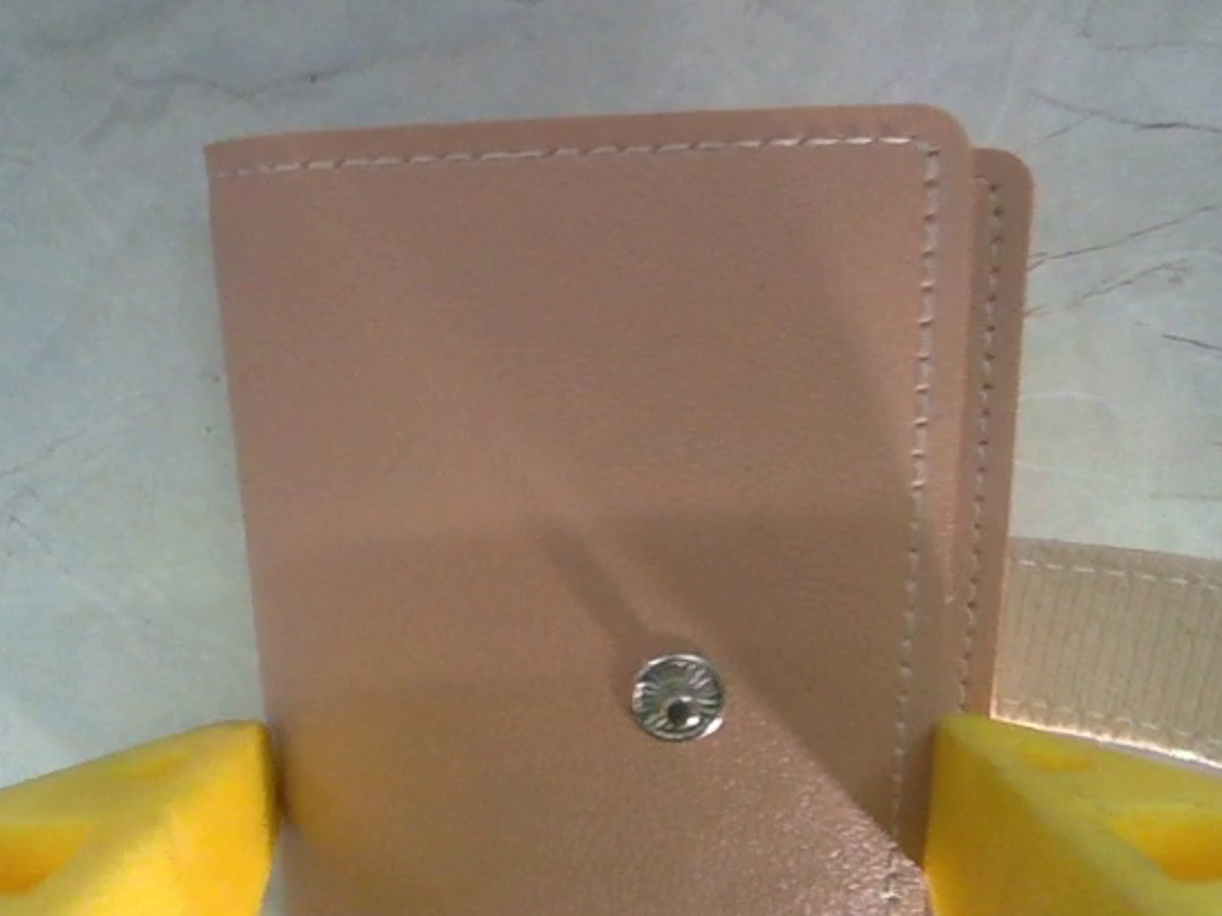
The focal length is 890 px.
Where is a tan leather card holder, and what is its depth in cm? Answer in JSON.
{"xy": [604, 394], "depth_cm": 7.8}
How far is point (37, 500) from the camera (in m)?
0.101
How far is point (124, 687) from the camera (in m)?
0.106
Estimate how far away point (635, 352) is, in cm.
7.7
